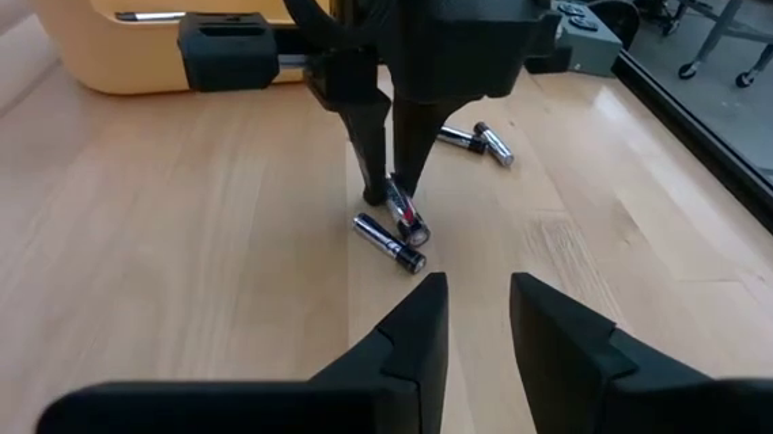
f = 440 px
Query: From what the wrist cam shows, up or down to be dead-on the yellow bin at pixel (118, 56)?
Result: Up
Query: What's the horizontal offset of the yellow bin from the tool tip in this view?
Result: 0.197 meters left
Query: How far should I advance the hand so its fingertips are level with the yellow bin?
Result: 0.177 meters
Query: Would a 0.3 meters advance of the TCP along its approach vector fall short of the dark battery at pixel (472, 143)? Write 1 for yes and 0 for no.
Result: 0
